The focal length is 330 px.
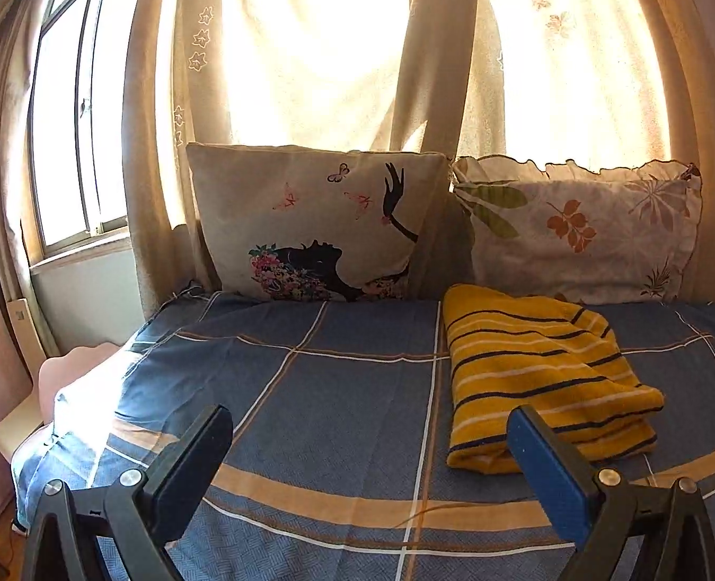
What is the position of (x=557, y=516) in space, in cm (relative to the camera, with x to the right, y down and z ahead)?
(5.3, 5.9, 5.8)

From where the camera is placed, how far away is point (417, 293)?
0.58 meters

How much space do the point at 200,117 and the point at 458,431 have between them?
62.6 cm

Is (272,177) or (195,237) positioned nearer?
(272,177)

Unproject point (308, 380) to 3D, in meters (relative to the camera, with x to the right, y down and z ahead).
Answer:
(-0.056, 0.103, 0.359)

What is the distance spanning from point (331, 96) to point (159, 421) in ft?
1.83

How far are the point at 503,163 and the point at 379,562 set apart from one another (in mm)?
494

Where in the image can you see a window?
[75,129]

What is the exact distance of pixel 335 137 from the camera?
20.86 inches

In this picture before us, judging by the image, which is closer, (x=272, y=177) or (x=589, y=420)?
(x=589, y=420)

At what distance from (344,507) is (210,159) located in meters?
0.46

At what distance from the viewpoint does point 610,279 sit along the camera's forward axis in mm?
418

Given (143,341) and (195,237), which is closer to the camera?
(143,341)

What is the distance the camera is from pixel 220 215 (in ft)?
1.48

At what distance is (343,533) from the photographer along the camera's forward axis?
0.18m

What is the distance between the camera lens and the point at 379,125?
0.50m

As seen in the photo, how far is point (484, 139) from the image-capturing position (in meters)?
0.44

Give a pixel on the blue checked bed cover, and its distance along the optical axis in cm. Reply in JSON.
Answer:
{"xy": [319, 378], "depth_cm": 36.0}

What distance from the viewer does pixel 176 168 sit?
552 mm
